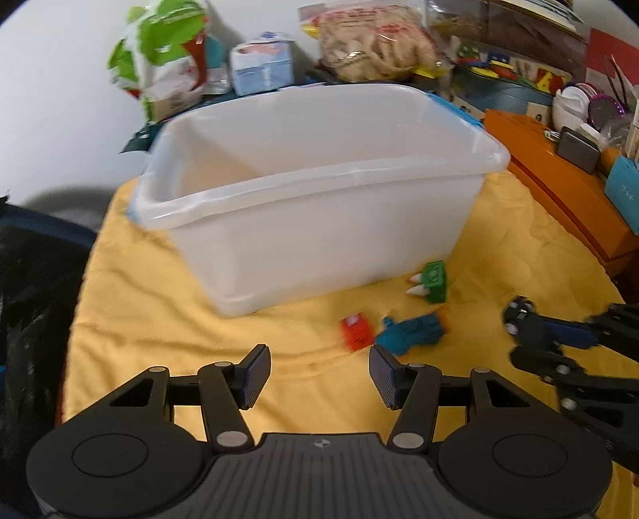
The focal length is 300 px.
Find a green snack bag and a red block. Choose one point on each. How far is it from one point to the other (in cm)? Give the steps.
Green snack bag: at (164, 60), depth ≈ 35.3 cm
Red block: at (356, 330), depth ≈ 22.7 cm
Difference in the image plane ≈ 51.3 cm
Depth difference = 35.3 - 22.7 = 12.6 cm
Total distance = √(difference in the image plane² + depth difference²) = √(51.3² + 12.6²) = 52.8 cm
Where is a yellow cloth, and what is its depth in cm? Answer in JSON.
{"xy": [160, 319], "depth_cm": 25.7}
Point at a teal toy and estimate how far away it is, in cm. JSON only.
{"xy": [411, 333], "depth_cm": 22.8}
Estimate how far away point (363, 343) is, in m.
0.231
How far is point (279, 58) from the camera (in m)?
0.405
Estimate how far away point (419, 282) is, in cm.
27.3
